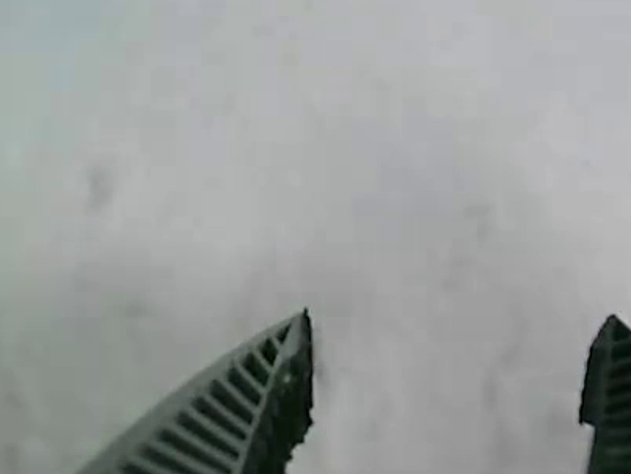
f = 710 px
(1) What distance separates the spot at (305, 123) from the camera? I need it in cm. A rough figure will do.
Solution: 22
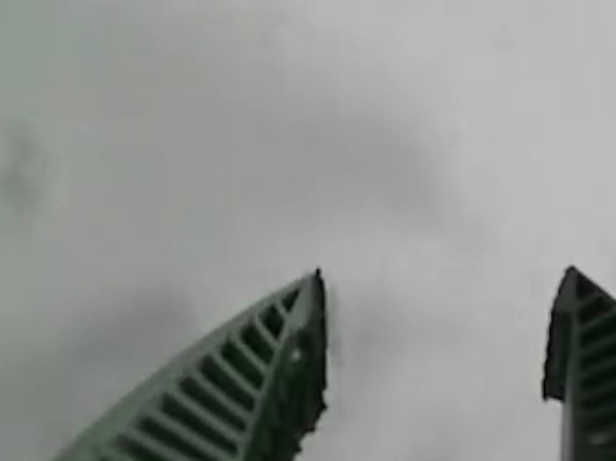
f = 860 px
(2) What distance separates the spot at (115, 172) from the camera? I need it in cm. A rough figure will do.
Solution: 16
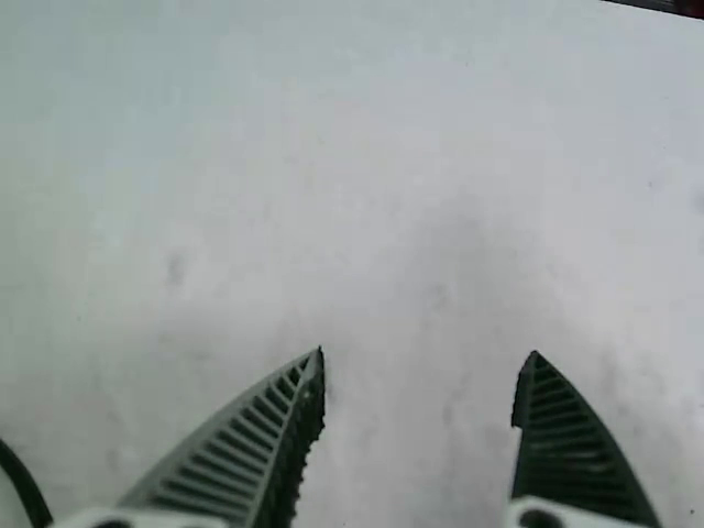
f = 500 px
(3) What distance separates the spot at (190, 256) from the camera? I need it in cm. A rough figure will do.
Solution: 21
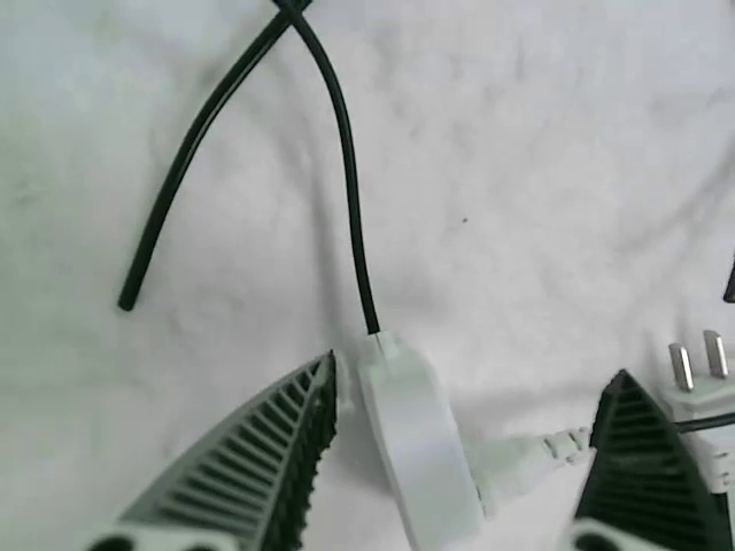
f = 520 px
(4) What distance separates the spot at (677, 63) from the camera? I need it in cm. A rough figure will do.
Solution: 18
